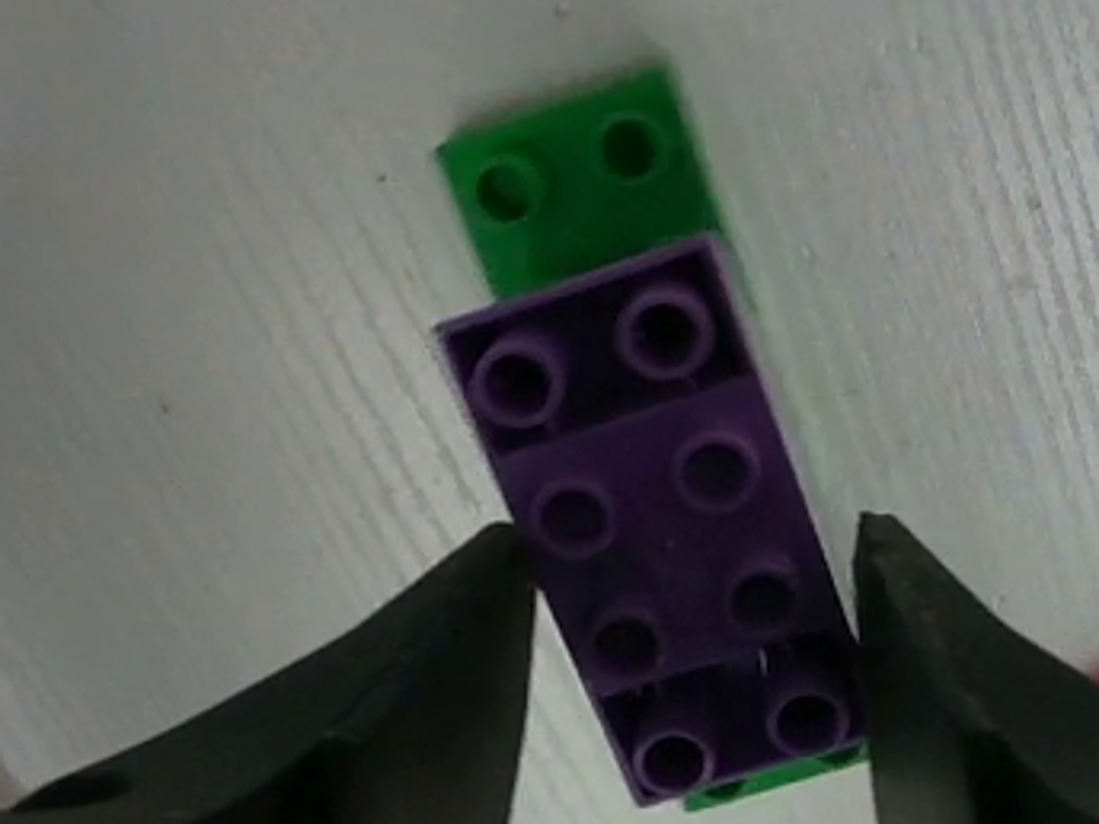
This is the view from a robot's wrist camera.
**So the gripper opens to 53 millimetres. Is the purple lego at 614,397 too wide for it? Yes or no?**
no

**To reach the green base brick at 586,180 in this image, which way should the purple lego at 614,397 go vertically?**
up

